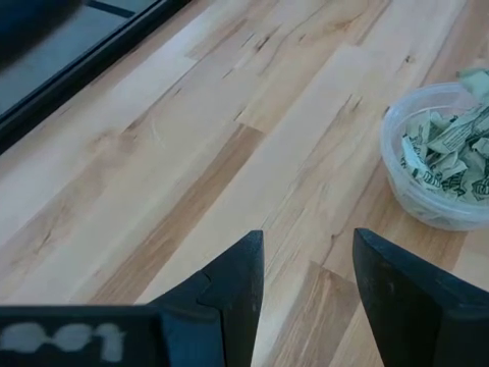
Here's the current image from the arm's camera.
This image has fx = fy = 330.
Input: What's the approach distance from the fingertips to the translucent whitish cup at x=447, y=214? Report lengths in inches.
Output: 2.9 inches more.
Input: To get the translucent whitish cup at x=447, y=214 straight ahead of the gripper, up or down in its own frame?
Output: Go down.
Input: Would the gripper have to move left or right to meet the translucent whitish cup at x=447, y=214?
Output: Right, that's it.
